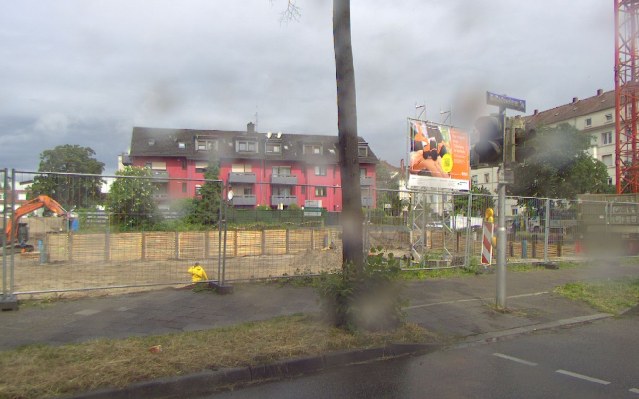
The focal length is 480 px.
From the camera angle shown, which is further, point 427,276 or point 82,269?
point 82,269

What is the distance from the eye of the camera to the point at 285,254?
145ft

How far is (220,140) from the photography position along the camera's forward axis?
64.3m

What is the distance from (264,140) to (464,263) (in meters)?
54.8

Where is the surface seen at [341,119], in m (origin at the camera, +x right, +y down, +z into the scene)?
(0.27, -1.00, 6.30)

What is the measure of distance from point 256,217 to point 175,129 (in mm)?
21140

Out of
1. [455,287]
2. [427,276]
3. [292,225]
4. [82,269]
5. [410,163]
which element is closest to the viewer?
[455,287]

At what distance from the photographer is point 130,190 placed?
41147 mm

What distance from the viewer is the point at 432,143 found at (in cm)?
1562

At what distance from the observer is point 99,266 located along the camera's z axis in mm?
31843

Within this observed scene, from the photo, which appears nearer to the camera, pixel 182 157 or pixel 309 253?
pixel 309 253

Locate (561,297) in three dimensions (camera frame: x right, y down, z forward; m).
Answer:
(4.46, 1.75, 9.27)

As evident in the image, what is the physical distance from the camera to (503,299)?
8.54 meters

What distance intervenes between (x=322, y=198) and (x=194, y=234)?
3611cm

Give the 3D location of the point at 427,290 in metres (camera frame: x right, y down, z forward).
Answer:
(2.00, 1.64, 9.16)

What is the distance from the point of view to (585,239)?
28.7m

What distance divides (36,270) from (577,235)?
33464 millimetres

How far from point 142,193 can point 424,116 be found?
32.5 metres

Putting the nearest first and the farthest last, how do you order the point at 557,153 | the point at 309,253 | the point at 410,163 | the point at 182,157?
the point at 410,163, the point at 309,253, the point at 557,153, the point at 182,157

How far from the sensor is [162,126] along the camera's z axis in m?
64.4

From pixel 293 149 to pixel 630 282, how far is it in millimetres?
58182

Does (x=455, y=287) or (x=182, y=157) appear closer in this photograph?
(x=455, y=287)

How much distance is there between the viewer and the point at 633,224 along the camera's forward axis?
26.2m
